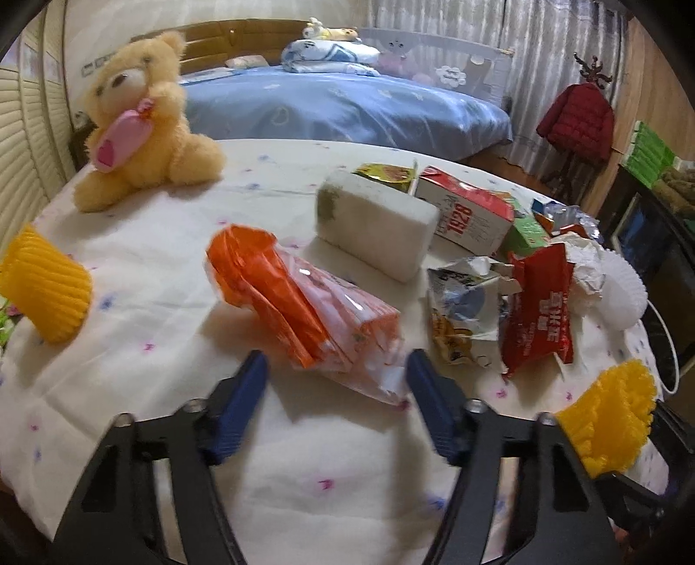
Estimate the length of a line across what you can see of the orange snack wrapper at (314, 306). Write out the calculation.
Physical size ≈ 3.9 cm
Edge pixels: (287, 352), (333, 276)
Size in pixels = √((333 - 287)² + (352 - 276)²) = 89 px
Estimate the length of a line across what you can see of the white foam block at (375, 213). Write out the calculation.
Physical size ≈ 5.2 cm
Edge pixels: (357, 257), (387, 186)
Size in pixels = √((387 - 357)² + (257 - 186)²) = 77 px
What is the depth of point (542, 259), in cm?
11.6
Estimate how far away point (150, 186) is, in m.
0.25
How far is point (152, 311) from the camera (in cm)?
14.2
